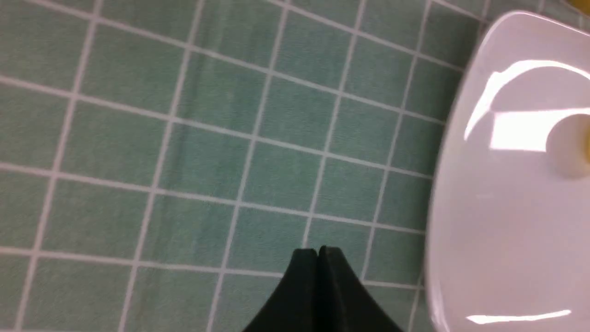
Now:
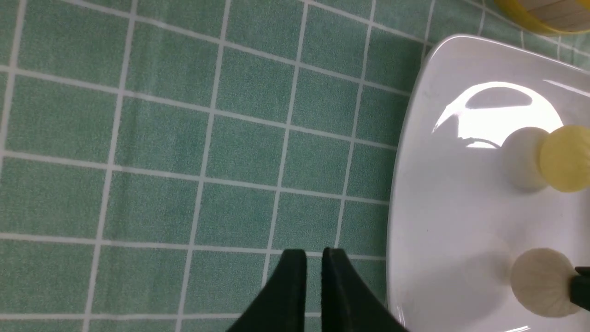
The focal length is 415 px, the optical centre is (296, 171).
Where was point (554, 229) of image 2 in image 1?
out of view
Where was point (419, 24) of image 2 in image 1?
[477, 2]
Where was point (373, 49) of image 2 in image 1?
[429, 22]
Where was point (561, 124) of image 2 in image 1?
out of view
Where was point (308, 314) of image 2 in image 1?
hidden
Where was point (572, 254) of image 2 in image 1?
out of view
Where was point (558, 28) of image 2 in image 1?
out of view
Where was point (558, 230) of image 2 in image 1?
out of view
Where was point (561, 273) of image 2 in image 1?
out of view
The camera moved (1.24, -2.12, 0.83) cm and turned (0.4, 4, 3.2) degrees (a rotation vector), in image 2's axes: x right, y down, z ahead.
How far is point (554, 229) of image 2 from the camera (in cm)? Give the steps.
Same point in image 1: out of view, so can't triangulate
Depth by eye ≈ 37.0 cm
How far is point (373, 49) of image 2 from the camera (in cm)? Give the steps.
Same point in image 1: (429, 22)
Lens distortion: small
With the camera's turn undone = (429, 22) rotated by (-0.4, -4, -3.2) degrees = (389, 22)
Parallax in y = 22 − 49 = -27 px
Pixels from centre = 22 − 171 = -149 px
Depth = (focal length × move down − pixels from centre × move ahead) / parallax = (415 × (-2.12) − (-149) × 0.83) / (-27) = (-879.8 − (-123.67)) / (-27) = -756.13 / (-27) = 28.0 cm
